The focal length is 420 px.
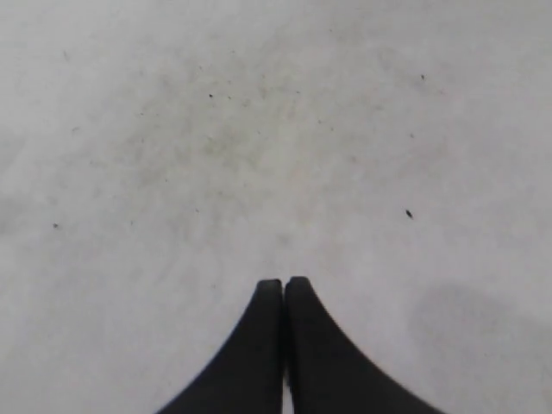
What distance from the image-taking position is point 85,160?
32.9 centimetres

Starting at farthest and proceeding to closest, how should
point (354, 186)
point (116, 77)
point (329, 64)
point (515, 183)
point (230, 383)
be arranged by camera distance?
point (116, 77) > point (329, 64) > point (354, 186) > point (515, 183) > point (230, 383)

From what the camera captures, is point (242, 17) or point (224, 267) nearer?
point (224, 267)

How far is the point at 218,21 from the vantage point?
35.3 centimetres

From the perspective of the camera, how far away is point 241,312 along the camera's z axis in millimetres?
210

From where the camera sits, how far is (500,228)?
0.182 metres

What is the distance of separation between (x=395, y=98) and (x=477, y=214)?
0.084 m

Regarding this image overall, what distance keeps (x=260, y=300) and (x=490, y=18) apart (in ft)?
0.731

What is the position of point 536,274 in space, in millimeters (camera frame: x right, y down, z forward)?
(101, 34, 167)

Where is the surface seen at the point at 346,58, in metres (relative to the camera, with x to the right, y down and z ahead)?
(0.043, -0.084, 0.272)

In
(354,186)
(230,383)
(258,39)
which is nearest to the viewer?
(230,383)

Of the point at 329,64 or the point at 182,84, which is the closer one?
the point at 329,64

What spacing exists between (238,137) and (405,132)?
106 mm

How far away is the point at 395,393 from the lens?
0.068 metres

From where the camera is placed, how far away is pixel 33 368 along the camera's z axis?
0.244 m

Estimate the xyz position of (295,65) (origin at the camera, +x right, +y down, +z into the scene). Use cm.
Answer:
(1.1, -8.4, 28.8)

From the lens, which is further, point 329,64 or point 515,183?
point 329,64

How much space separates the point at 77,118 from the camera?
0.365m

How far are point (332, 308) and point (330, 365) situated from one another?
4.68 inches

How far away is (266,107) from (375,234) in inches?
4.72

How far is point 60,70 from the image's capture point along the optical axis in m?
0.423

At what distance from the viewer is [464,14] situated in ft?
0.822

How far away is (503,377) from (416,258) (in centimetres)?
5.5
